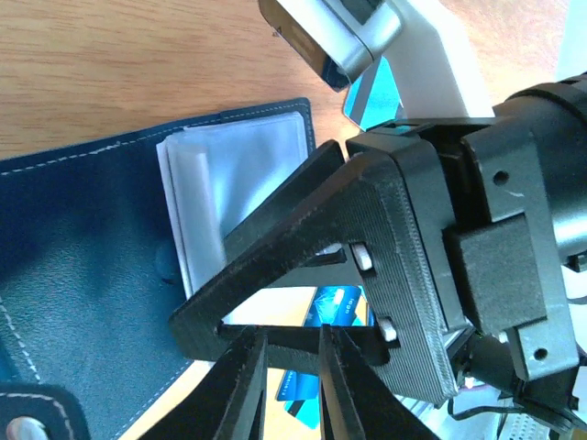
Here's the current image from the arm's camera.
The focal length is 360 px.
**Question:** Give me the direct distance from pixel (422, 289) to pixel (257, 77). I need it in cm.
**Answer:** 12.7

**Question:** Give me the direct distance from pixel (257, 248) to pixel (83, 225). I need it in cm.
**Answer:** 7.3

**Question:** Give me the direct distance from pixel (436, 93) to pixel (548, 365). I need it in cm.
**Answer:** 7.8

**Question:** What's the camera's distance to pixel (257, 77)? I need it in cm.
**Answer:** 16.9

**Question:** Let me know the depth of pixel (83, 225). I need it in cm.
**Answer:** 12.8

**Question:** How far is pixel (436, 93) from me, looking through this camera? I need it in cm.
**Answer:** 10.7

